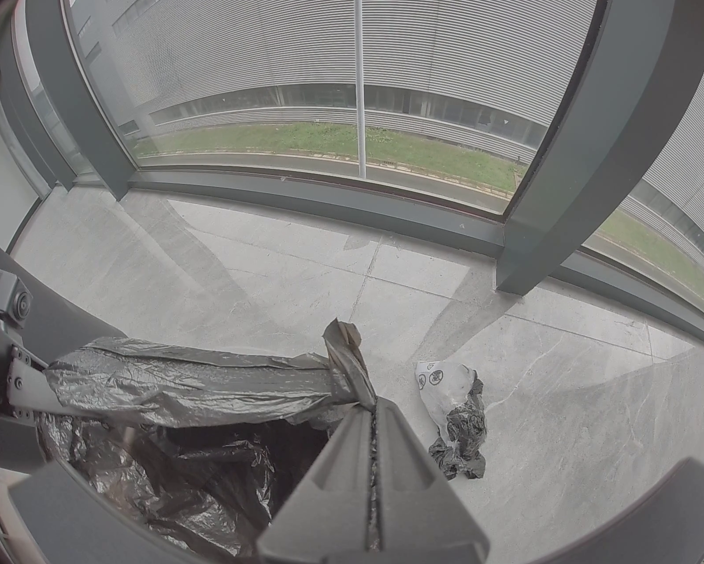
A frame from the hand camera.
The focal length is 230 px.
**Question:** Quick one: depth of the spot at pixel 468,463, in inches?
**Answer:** 9.4 in

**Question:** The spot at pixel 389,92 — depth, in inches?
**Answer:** 12.9 in

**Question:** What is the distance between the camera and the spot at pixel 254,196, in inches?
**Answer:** 22.1 in

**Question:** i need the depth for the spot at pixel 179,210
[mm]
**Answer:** 621 mm

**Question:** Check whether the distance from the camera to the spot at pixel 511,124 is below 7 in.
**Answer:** No

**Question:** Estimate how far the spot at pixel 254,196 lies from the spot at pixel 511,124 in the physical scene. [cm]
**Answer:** 59.3 cm

